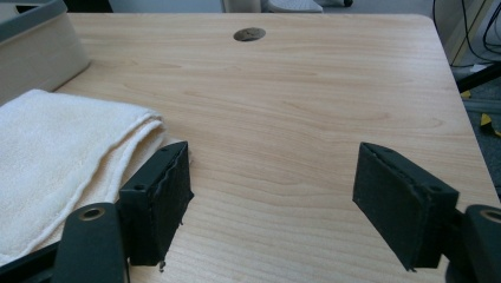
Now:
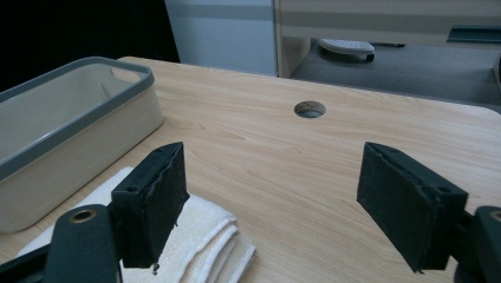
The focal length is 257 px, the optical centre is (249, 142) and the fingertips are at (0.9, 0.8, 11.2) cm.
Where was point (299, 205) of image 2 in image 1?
[239, 112]
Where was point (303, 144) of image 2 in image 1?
[242, 62]
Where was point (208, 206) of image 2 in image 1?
[127, 106]
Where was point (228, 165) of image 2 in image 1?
[163, 90]
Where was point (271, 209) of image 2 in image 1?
[208, 119]
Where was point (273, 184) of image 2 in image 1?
[211, 99]
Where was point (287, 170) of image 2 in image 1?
[227, 85]
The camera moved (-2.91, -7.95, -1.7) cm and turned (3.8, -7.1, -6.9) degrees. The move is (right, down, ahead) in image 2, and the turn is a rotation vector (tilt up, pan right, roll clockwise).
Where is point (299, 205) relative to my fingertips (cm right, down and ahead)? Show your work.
Match in image 1: (239, 112)
Lens distortion: small
Without the rotation = (239, 112) rotated by (-3.8, 7.1, 6.9) degrees = (273, 130)
Shift in y = 130 - 205 = -75 px
Pixels from centre = 130 - 142 = -12 px
Depth = (focal length × move down - pixels from centre × move ahead) / shift = (257 × (-7.95) - (-12) × (-1.7)) / (-75) = (-2043.15 - 20.4) / (-75) = -2063.55 / (-75) = 27.5 cm
Right of the camera = (x - centre x) × depth / focal length = (299 - 249) × 27.5 / 257 = 5.4 cm
Down from the camera = (y - centre y) × depth / focal length = (205 - 142) × 27.5 / 257 = 6.7 cm
Offset = (right, down, depth) - fingertips = (5.4, 6.7, 27.5) - (0.9, 0.8, 11.2) = (4.5, 5.9, 16.3) cm
Between the fingers? no
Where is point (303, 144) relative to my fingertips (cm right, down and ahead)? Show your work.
Match in image 1: (242, 62)
Lens distortion: small
Without the rotation = (242, 62) rotated by (-3.8, 7.1, 6.9) degrees = (282, 82)
Shift in y = 82 - 144 = -62 px
Pixels from centre = 82 - 142 = -60 px
Depth = (focal length × move down - pixels from centre × move ahead) / shift = (257 × (-7.95) - (-60) × (-1.7)) / (-62) = (-2043.15 - 102) / (-62) = -2145.15 / (-62) = 34.6 cm
Right of the camera = (x - centre x) × depth / focal length = (303 - 249) × 34.6 / 257 = 7.3 cm
Down from the camera = (y - centre y) × depth / focal length = (144 - 142) × 34.6 / 257 = 0.3 cm
Offset = (right, down, depth) - fingertips = (7.3, 0.3, 34.6) - (0.9, 0.8, 11.2) = (6.4, -0.5, 23.4) cm
Between the fingers? no
